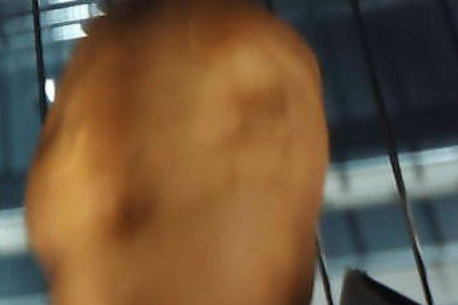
move to the orange-brown potato in tool frame = right 1 cm, up 3 cm and back 1 cm
